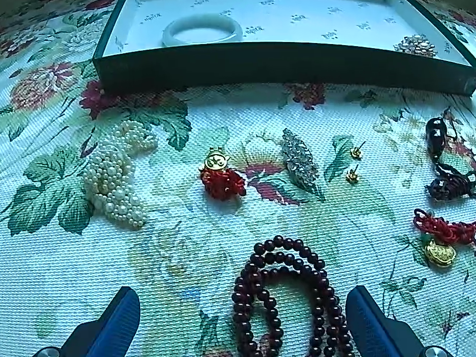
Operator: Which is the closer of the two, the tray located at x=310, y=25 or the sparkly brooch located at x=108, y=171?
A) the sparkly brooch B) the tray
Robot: A
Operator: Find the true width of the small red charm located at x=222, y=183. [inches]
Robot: 0.7 in
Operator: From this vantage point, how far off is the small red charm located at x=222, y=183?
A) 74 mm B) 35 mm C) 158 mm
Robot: C
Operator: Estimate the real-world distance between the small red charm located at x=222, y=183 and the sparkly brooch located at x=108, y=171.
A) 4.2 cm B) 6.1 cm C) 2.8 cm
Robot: B
